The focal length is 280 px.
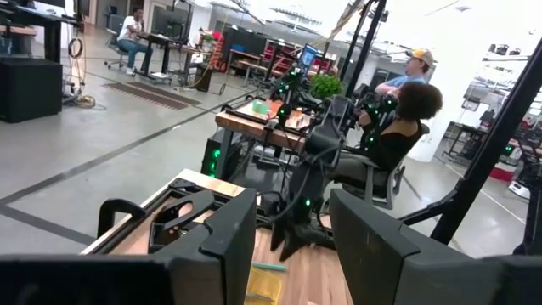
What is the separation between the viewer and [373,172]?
2102 millimetres

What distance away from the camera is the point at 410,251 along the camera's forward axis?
0.198 ft

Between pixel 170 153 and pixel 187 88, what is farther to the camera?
pixel 187 88

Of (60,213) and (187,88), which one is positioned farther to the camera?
(187,88)

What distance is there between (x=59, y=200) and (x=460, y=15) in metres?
6.07

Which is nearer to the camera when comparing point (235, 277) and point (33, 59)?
point (235, 277)

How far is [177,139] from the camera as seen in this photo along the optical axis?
11.467 feet

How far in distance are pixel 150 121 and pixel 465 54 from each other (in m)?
5.33

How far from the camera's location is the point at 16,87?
2649 mm

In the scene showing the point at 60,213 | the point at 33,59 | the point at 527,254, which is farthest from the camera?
the point at 33,59

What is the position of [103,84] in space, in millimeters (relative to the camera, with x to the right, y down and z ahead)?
(-2960, -1200, 4841)

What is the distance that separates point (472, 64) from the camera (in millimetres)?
4771

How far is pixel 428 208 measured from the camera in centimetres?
69.8

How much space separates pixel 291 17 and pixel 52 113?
411.9cm

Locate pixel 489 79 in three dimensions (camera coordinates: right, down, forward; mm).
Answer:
(3918, -1309, 4854)

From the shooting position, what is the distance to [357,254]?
0.08 metres

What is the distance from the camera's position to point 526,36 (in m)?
4.47

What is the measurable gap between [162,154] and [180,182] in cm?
238.2

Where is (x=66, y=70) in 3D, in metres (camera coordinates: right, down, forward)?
(-2.671, -1.067, 3.581)

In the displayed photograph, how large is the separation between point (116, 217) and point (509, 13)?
606.7cm

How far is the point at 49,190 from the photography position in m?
2.00

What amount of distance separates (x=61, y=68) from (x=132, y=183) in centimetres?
179.6

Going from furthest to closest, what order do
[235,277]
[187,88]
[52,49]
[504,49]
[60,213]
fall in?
1. [187,88]
2. [504,49]
3. [52,49]
4. [60,213]
5. [235,277]
